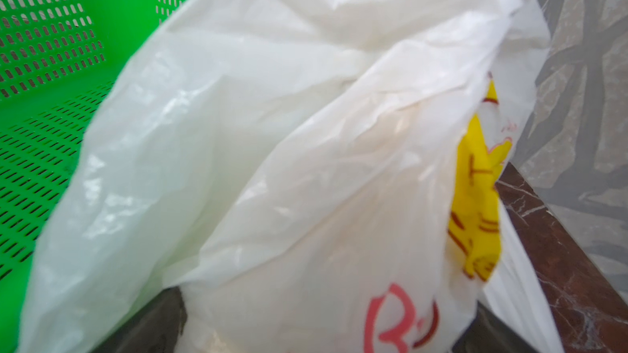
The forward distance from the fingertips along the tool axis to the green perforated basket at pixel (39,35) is 20.8 centimetres.
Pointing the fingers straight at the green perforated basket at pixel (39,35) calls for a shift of 26.2 centimetres left and 6.2 centimetres up.
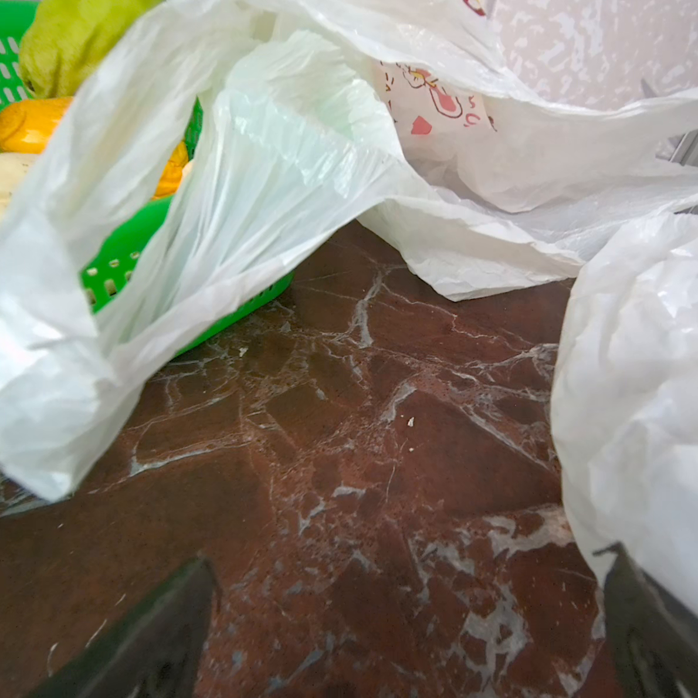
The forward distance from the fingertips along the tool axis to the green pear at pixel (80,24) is 19.7 centimetres.
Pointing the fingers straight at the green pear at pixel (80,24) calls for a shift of 17.6 centimetres left and 13.8 centimetres up.
